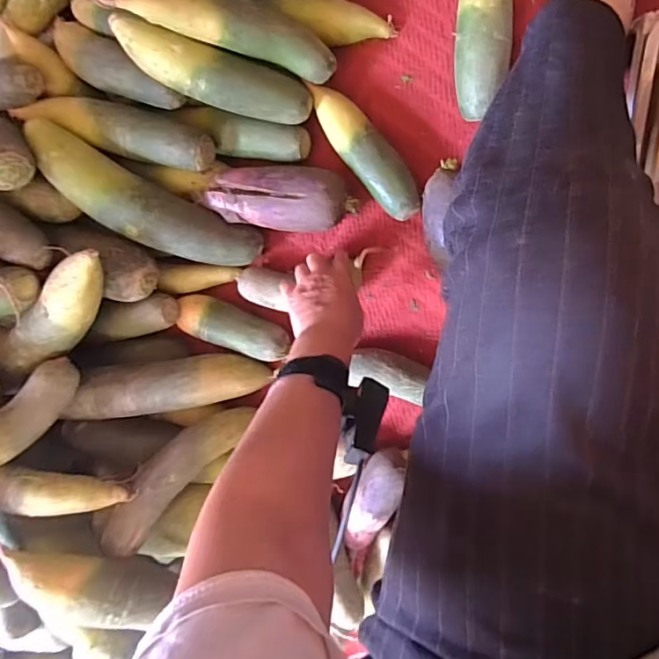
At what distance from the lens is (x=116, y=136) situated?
1.885 feet

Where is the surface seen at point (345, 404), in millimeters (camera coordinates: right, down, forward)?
(16, 61, 458)

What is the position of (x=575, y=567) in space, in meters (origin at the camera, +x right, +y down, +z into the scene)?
(0.127, 0.120, 0.270)

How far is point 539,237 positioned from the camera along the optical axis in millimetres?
205

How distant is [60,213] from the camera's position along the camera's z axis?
0.619 m

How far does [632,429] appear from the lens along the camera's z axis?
9.10 inches

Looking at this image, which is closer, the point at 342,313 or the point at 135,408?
the point at 342,313

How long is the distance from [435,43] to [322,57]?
144mm

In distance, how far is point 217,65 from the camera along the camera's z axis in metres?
0.513

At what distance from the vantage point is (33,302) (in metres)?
0.602

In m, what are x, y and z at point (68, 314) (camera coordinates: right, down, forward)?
(-0.276, -0.022, 0.597)

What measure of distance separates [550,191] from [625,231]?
36 millimetres

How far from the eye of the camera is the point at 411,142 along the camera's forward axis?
0.596m

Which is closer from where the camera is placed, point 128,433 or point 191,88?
point 191,88

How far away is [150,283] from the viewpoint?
63.4cm

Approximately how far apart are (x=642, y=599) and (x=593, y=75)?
0.306 meters

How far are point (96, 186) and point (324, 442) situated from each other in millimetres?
380

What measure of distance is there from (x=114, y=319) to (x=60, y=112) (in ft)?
0.787

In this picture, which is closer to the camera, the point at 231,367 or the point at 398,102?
the point at 398,102

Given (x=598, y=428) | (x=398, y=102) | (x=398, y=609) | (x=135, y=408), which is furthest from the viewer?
(x=135, y=408)

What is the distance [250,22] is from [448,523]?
0.480m

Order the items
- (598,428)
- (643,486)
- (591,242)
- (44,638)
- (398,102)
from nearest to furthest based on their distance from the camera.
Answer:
(591,242) < (598,428) < (643,486) < (398,102) < (44,638)

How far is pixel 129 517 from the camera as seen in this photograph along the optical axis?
2.070 ft
